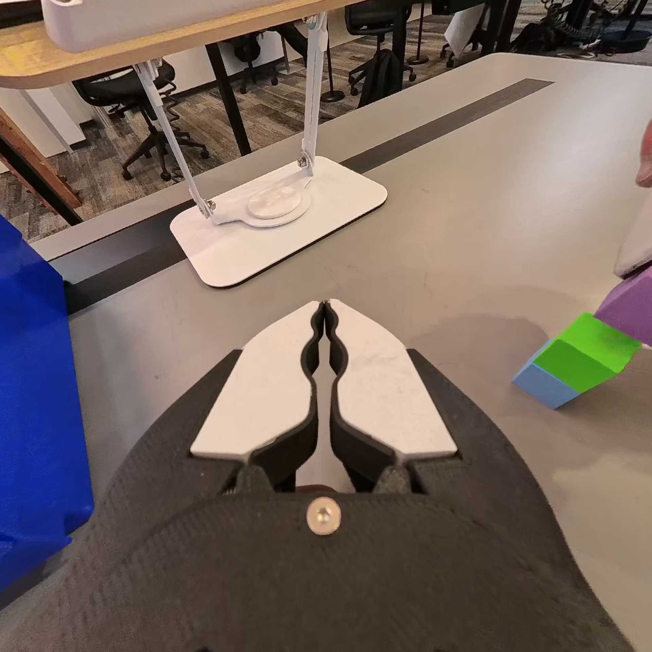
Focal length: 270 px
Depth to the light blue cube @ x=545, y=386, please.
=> 0.156 meters
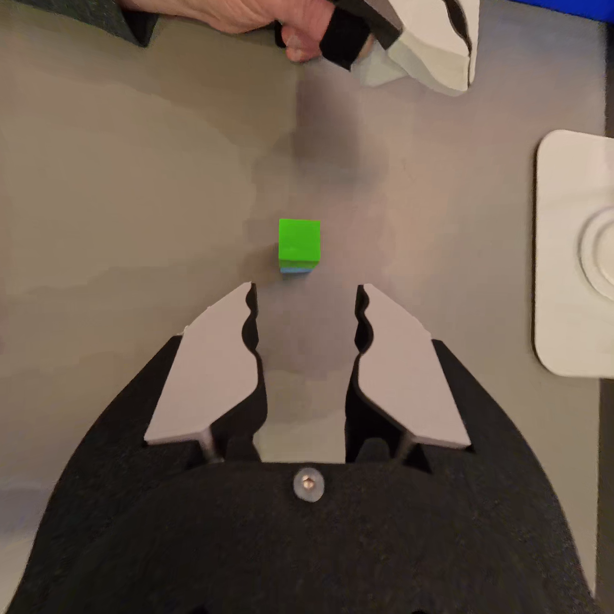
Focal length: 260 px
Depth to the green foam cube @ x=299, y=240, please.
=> 0.156 meters
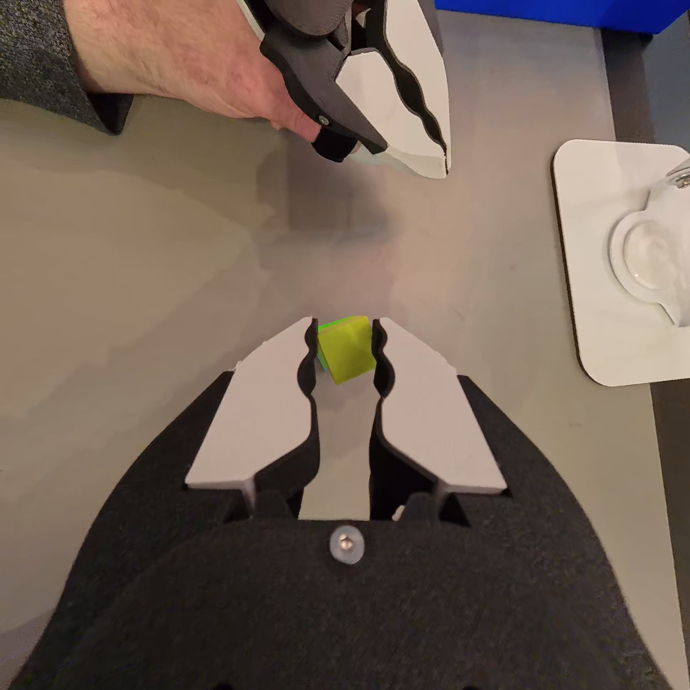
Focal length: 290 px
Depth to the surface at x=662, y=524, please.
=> 0.253 meters
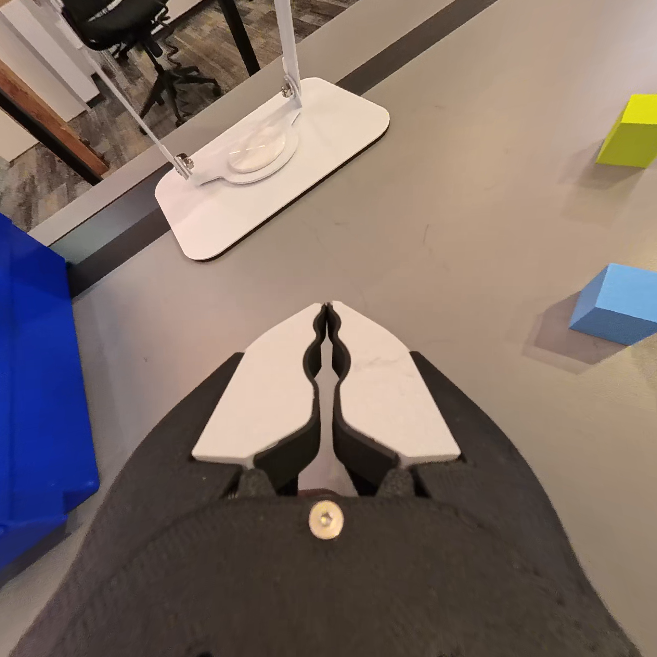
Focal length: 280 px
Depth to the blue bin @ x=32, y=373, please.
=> 0.184 meters
